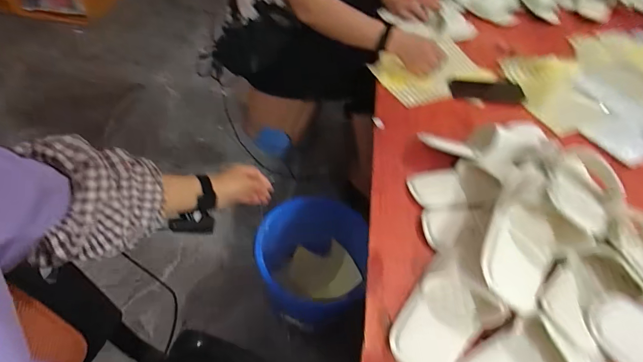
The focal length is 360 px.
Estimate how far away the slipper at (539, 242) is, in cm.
50.9
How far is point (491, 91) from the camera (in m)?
0.861
